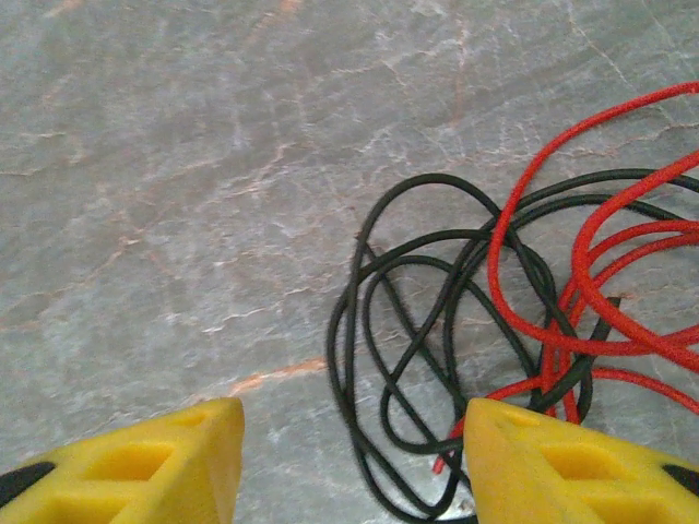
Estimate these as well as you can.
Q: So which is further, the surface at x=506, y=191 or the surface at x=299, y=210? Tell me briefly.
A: the surface at x=299, y=210
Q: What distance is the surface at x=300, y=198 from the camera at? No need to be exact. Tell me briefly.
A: Depth: 19cm.
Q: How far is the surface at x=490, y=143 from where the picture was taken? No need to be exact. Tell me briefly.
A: About 16cm.
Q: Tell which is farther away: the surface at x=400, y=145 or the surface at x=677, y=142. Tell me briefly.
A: Farther: the surface at x=400, y=145
